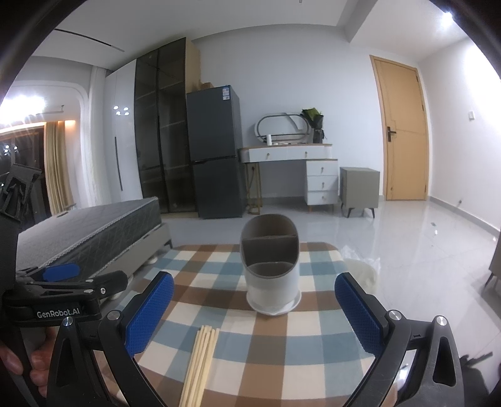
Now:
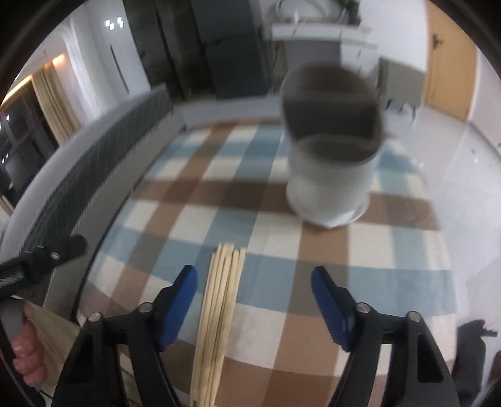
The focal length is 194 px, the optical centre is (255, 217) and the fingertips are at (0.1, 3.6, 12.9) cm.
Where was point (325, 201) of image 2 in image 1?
[267, 299]
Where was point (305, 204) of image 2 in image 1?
[257, 302]
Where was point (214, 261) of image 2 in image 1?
[199, 335]
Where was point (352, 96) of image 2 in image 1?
[283, 237]
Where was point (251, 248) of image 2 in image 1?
[223, 329]
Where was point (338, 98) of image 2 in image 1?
[273, 240]
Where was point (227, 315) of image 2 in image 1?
[206, 365]
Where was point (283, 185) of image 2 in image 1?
[245, 292]
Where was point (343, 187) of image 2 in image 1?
[276, 290]
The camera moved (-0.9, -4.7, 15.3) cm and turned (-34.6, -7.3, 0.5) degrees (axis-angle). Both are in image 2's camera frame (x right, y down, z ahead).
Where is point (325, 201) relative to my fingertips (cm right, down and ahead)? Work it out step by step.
Match in image 1: (267, 299)
Lens distortion: too large to triangulate
Depth ≈ 19.8 cm
Right of the camera ≈ 7.5 cm
Down from the camera ≈ -1.8 cm
From the fingertips = (right, down, depth) − fingertips = (7.5, -1.8, 19.8) − (0.1, 3.6, 12.9) = (7.4, -5.4, 6.9) cm
Between the fingers? no
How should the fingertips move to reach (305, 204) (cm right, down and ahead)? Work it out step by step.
Match in image 1: (257, 302)
Lens distortion: too large to triangulate
Depth ≈ 22.1 cm
Right of the camera ≈ 5.9 cm
Down from the camera ≈ -1.6 cm
From the fingertips = (right, down, depth) − fingertips = (5.9, -1.6, 22.1) − (0.1, 3.6, 12.9) = (5.8, -5.2, 9.2) cm
Between the fingers? no
